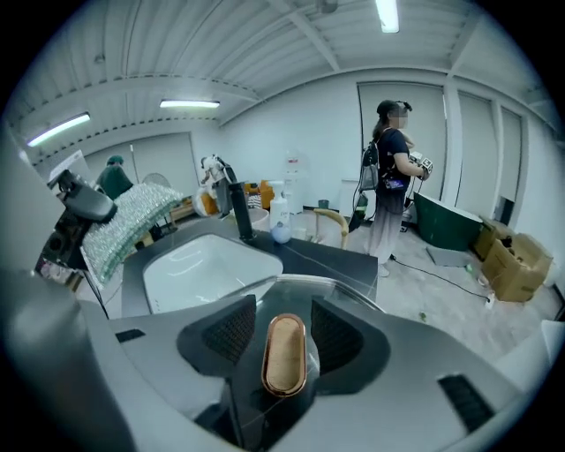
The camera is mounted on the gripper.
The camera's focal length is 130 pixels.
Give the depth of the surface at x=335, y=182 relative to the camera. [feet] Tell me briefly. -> From the viewpoint of this photo, the surface at x=335, y=182 is 7.9 ft away.
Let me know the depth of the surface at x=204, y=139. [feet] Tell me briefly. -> The z-distance from the camera to the surface at x=204, y=139 is 10.8 ft.
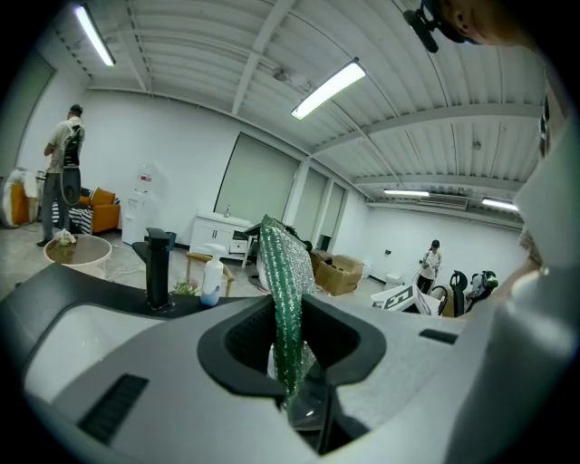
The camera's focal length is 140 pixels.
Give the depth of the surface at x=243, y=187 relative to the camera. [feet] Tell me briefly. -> From the viewpoint of this photo, the surface at x=243, y=187 is 8.7 ft away.
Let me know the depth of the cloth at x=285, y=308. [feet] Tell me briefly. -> The z-distance from the camera to the cloth at x=285, y=308 is 0.3 ft.
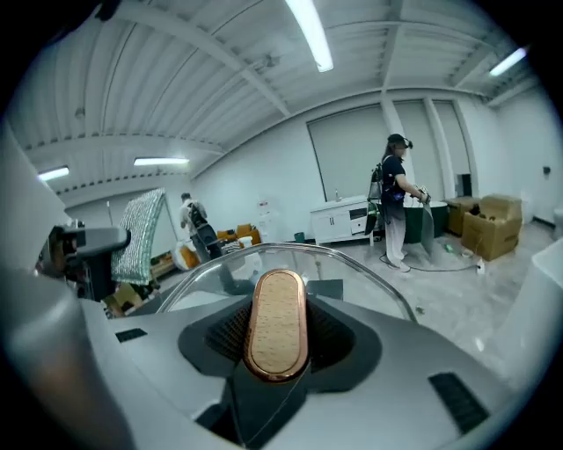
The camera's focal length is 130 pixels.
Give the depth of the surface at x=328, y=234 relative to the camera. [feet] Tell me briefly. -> From the viewpoint of this photo, the surface at x=328, y=234 is 7.2 ft away.
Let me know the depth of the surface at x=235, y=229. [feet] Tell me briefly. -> The z-distance from the camera to the surface at x=235, y=229 is 12.0 ft.
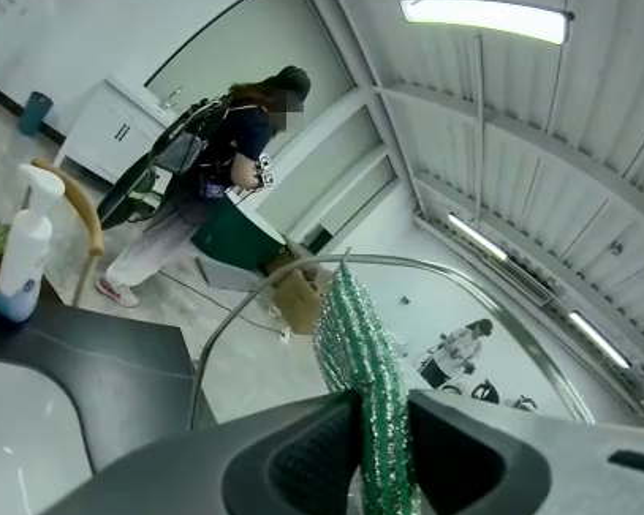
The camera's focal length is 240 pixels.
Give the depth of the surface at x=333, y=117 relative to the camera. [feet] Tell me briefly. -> From the viewpoint of this photo, the surface at x=333, y=117 is 9.1 ft away.
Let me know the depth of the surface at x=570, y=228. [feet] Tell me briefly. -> The z-distance from the camera to the surface at x=570, y=228 is 5.7 ft.
